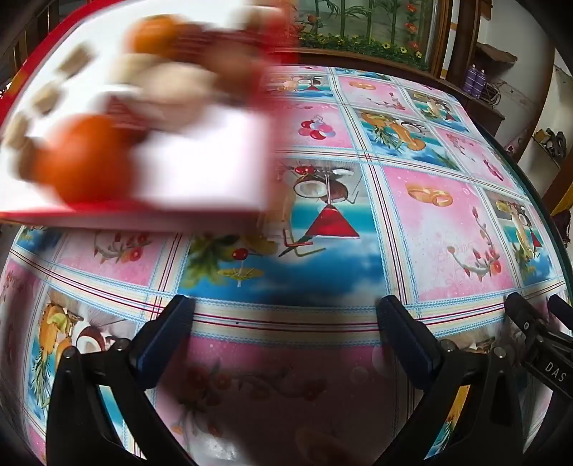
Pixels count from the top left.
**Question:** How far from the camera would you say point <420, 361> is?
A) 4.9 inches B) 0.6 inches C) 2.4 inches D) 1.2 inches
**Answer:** C

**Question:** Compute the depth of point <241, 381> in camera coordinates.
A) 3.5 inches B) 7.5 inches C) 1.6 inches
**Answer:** A

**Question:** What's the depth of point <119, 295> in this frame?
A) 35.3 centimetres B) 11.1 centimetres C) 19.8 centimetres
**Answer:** B

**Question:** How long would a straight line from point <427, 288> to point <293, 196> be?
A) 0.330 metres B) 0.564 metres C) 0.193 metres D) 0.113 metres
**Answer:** D

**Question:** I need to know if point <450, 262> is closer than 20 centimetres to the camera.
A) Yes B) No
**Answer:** A

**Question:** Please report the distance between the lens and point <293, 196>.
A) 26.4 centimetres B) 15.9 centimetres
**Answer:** B

